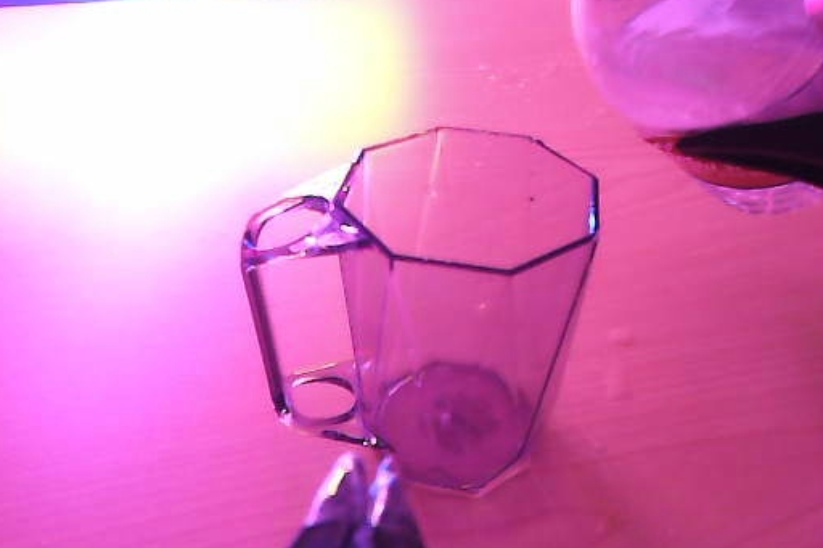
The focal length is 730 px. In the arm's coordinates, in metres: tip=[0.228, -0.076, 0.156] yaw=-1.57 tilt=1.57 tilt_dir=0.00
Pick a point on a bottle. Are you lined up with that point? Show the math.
Bottle: pixel (685, 20)
Spot straight below the gripper: below the picture
Gap right in the picture ≈ 0.072 m
Gap up in the picture ≈ 0.129 m
Picture right, in the arm's axes = (cos(yaw), sin(yaw)) = (cos(-1.57), sin(-1.57)) = (0.001, -1.000)
Picture up, in the arm's axes = (-sin(yaw), cos(yaw)) = (1.000, 0.001)
Move = gap right × picture right + gap up × picture up = 0.072 × (0.001, -1.000) + 0.129 × (1.000, 0.001) = (0.129, -0.072) m
Goal = tip + move = (0.228, -0.076) + (0.129, -0.072) = (0.357, -0.148) m
Distance to move = √(0.129² + (-0.072)²) = 0.148 m
Lined up (within 0.02 m)? 0.148 ≥ 0.02, so no
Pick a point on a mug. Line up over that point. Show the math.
Mug: pixel (468, 290)
Spot straight below the gripper: below the picture
Gap right in the picture ≈ 0.016 m
Gap up in the picture ≈ 0.088 m
Picture right, in the arm's axes = (cos(yaw), sin(yaw)) = (cos(-1.57), sin(-1.57)) = (0.001, -1.000)
Picture up, in the arm's axes = (-sin(yaw), cos(yaw)) = (1.000, 0.001)
Move = gap right × picture right + gap up × picture up = 0.016 × (0.001, -1.000) + 0.088 × (1.000, 0.001) = (0.088, -0.016) m
Goal = tip + move = (0.228, -0.076) + (0.088, -0.016) = (0.316, -0.092) m
Distance to move = √(0.088² + (-0.016)²) = 0.089 m
Lined up before moving (within 0.02 m)? 0.089 ≥ 0.02, so no
